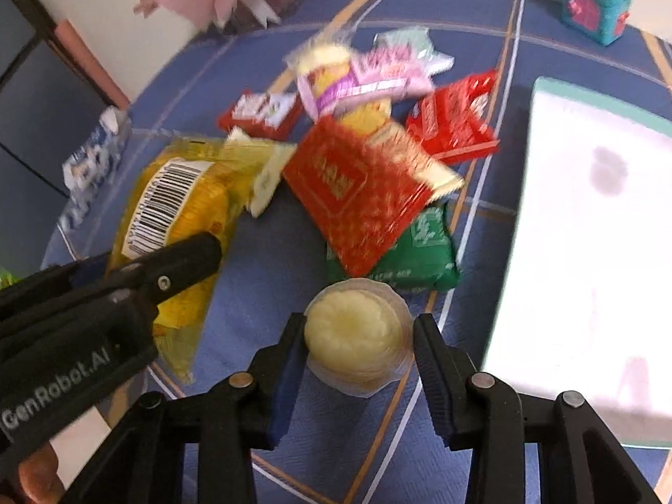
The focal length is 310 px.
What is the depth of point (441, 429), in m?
0.070
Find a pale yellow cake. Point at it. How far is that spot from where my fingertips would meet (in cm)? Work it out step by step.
Where the fingertips would meet: pixel (359, 324), depth ≈ 12.9 cm
Pale yellow cake: pixel (357, 333), depth ≈ 9.4 cm
Ahead = object depth - fingertip depth = 9.4 - 12.9 = -3.5 cm
Right of the fingertips ≈ -0.1 cm
Down from the fingertips ≈ -0.7 cm
Straight-line distance = √(ahead² + right² + down²) = √((-3.5)² + (-0.1)² + (-0.7)²) = 3.6 cm
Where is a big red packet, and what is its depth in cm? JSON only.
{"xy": [357, 191], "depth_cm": 16.1}
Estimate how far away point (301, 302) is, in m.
0.193
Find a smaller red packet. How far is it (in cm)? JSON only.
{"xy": [454, 119], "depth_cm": 17.4}
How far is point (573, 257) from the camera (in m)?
0.154
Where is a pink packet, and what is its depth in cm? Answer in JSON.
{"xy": [367, 81], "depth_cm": 20.8}
